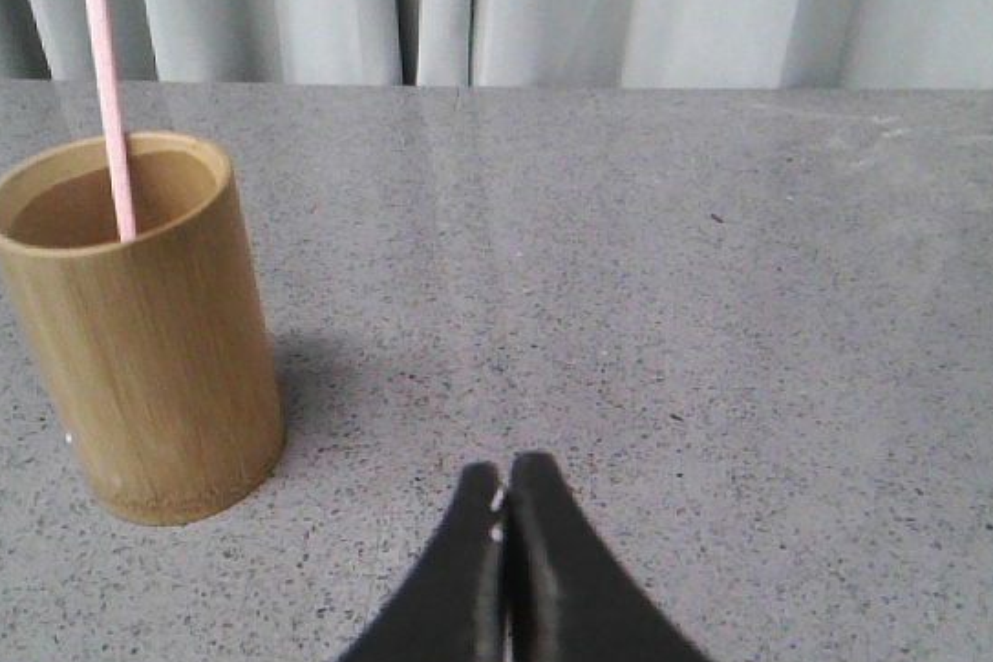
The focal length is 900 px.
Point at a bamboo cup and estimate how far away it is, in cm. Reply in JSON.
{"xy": [145, 328], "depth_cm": 29.3}
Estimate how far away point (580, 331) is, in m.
0.446
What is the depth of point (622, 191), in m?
0.558
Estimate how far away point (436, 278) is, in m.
0.483
